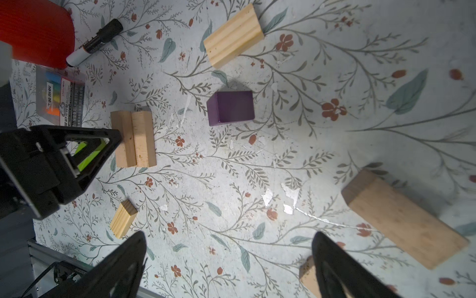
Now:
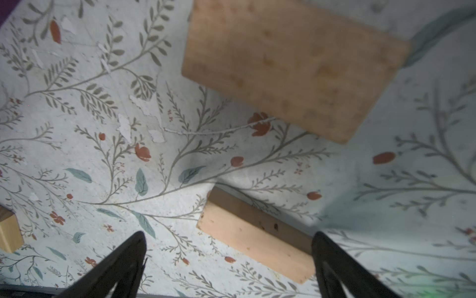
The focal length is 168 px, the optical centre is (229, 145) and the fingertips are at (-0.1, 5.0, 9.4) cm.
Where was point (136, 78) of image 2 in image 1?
[291, 177]
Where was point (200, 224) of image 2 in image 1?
[304, 278]
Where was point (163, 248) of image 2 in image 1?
[250, 283]
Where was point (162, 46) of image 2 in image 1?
[316, 170]
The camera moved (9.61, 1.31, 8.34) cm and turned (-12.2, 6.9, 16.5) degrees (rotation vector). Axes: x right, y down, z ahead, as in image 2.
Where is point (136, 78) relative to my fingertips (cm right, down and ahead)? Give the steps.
In image 1: (291, 177)
Lens distortion: small
With the camera's turn undone = (291, 177) rotated by (12.2, -6.9, -16.5) degrees = (270, 126)
Shift in x = 270 − 136 = 134 px
Pixels from centre = 270 − 229 = 41 px
Depth = (focal length × move right − pixels from centre × move ahead) ÷ shift = (168 × 9.61 − 41 × 8.34) ÷ 134 = (1614.48 − 341.94) ÷ 134 = 1272.54 ÷ 134 = 9.5 cm
Right of the camera ≈ -5.3 cm
Down from the camera ≈ -3.6 cm
Offset = (right, down, depth) − fingertips = (-5.3, -3.6, 9.5) − (-0.1, 5.0, 9.4) = (-5.2, -8.6, 0.1) cm
Would the fingertips close on that exact spot? no
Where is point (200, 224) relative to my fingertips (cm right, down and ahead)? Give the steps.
In image 1: (304, 278)
Lens distortion: small
With the camera's turn undone = (304, 278) rotated by (12.2, -6.9, -16.5) degrees = (298, 204)
Shift in x = 298 − 200 = 98 px
Pixels from centre = 298 − 229 = 69 px
Depth = (focal length × move right − pixels from centre × move ahead) ÷ shift = (168 × 9.61 − 69 × 8.34) ÷ 98 = (1614.48 − 575.46) ÷ 98 = 1039.02 ÷ 98 = 10.6 cm
Right of the camera ≈ -1.8 cm
Down from the camera ≈ 4.7 cm
Offset = (right, down, depth) − fingertips = (-1.8, 4.7, 10.6) − (-0.1, 5.0, 9.4) = (-1.7, -0.3, 1.2) cm
Would the fingertips close on that exact spot? maybe
